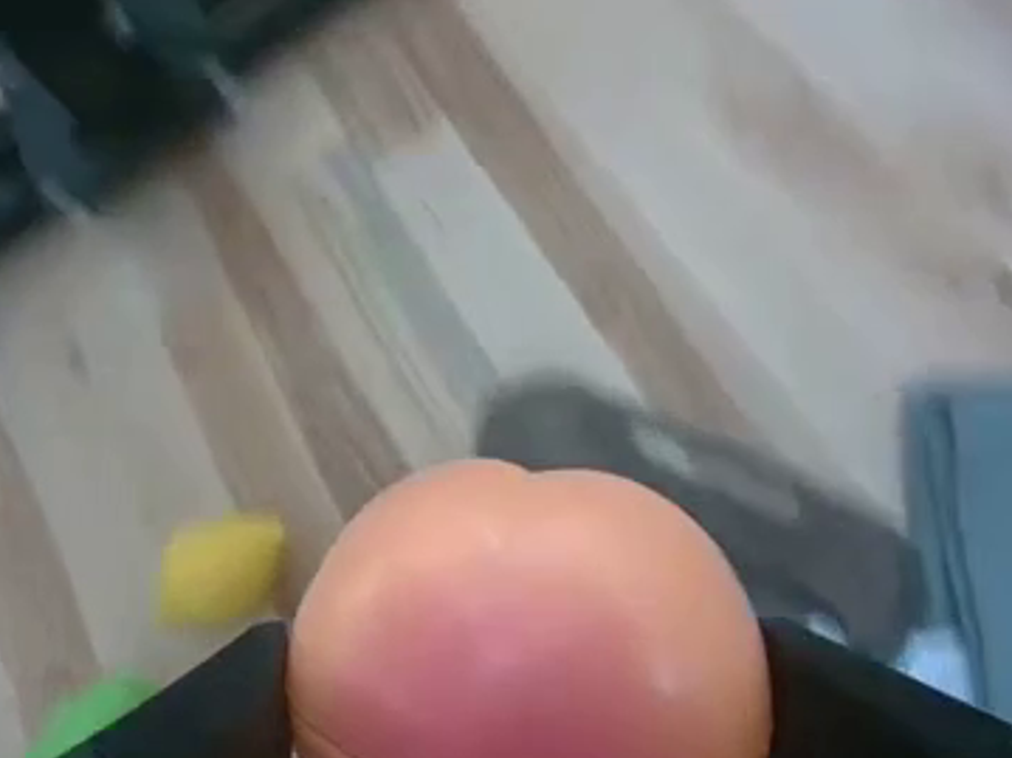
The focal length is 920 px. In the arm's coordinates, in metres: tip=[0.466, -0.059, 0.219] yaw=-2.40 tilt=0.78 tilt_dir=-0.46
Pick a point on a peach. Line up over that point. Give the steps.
Peach: at (522, 725)
Spot straight below the gripper: (522, 651)
Offset right in the picture ≈ 0.005 m
Offset up in the picture ≈ -0.012 m
Picture right, in the arm's axes = (cos(yaw), sin(yaw)) = (cos(-2.40), sin(-2.40)) = (-0.737, -0.675)
Picture up, in the arm's axes = (-sin(yaw), cos(yaw)) = (0.675, -0.737)
Move = offset right × picture right + offset up × picture up = 0.005 × (-0.737, -0.675) + (-0.012) × (0.675, -0.737) = (-0.012, 0.005) m
Goal = tip + move = (0.466, -0.059) + (-0.012, 0.005) = (0.454, -0.054) m
Distance to move = √((-0.012)² + 0.005²) = 0.013 m
Lined up before moving (within 0.02 m)? 0.013 < 0.02, so yes
